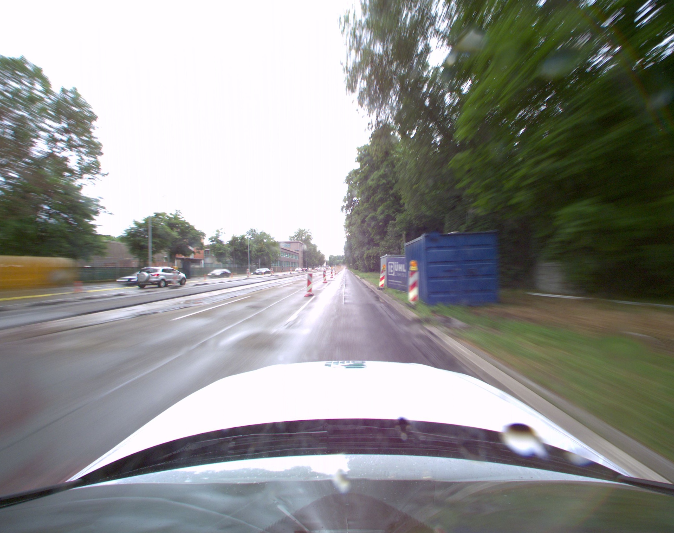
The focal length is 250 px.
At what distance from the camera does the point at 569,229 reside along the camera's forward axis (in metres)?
5.85

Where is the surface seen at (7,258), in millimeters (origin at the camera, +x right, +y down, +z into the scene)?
(-29027, -592, 21895)

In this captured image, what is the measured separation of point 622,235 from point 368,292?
414 inches

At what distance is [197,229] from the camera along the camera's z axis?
4325cm

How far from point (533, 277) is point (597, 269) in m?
3.78

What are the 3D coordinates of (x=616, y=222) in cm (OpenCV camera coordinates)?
(607, -92, 557)

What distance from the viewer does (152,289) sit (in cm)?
1745

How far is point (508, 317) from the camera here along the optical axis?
6101 millimetres

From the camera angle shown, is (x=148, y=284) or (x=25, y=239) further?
(x=25, y=239)

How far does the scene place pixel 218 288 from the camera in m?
18.2

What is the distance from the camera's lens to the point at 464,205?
13211 millimetres

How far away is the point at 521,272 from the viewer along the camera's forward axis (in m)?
11.2

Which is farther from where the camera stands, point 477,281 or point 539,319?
point 477,281

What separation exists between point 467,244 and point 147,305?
12754 mm

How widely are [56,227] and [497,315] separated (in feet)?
105

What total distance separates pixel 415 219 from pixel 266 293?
11359 mm

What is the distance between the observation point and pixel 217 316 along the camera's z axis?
7.98 m

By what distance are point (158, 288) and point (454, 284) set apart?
1996cm

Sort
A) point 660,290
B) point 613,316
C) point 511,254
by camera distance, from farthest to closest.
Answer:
1. point 511,254
2. point 660,290
3. point 613,316

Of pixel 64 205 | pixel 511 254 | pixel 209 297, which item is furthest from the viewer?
pixel 64 205

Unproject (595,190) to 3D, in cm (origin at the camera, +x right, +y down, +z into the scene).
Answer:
(717, -206, 713)

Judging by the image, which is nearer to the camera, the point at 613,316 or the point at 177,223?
the point at 613,316

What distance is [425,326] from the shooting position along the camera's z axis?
19.3ft
